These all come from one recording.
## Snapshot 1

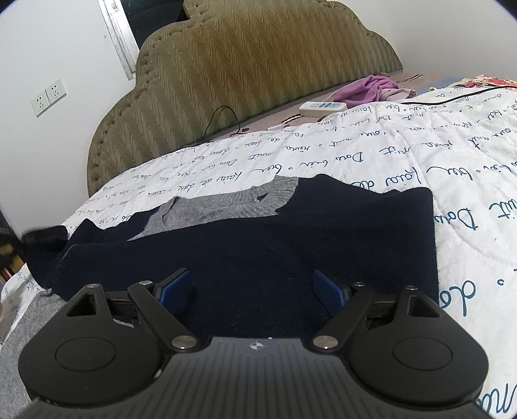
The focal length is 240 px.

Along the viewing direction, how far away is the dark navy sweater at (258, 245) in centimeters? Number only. 15
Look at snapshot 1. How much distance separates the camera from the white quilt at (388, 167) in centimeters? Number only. 21
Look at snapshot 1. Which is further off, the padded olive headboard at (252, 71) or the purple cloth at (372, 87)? padded olive headboard
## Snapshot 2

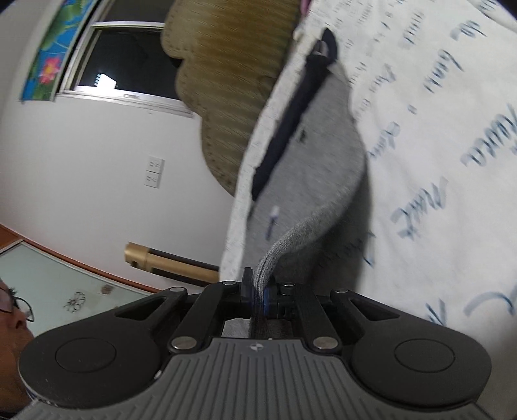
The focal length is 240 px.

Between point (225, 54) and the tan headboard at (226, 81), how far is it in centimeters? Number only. 17
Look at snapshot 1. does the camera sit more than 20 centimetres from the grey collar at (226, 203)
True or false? true
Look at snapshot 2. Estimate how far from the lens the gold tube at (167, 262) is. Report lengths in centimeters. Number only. 118
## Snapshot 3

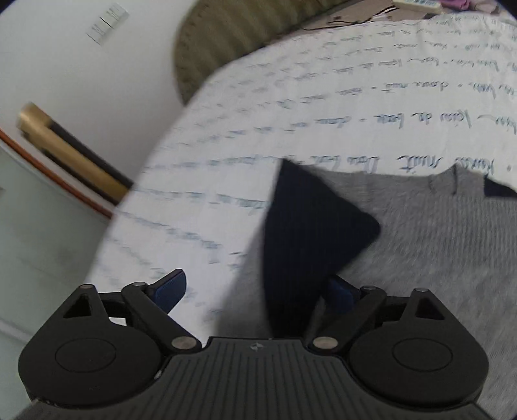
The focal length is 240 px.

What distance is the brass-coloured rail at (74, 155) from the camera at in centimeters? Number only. 69
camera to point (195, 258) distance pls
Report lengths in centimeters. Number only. 29
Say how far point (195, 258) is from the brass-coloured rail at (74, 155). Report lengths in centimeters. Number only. 77
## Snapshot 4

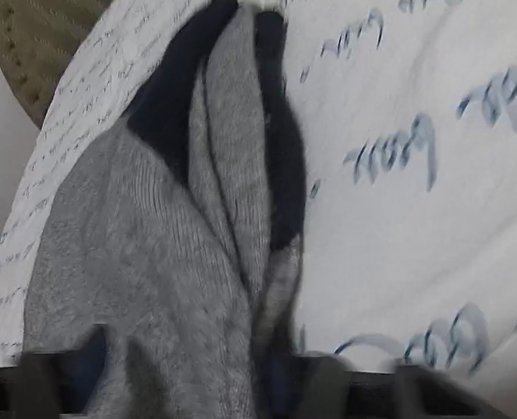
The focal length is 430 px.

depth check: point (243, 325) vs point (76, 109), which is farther point (76, 109)
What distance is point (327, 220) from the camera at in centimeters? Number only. 15
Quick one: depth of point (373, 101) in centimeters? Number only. 16
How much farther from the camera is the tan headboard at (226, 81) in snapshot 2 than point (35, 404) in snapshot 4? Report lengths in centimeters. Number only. 109
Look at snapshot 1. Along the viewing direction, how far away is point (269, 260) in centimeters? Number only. 14
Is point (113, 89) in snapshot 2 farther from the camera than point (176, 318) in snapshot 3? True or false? true
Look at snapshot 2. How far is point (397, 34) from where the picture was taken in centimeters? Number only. 14
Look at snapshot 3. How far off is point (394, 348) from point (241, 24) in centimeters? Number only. 98
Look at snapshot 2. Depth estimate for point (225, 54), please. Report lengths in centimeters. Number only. 111
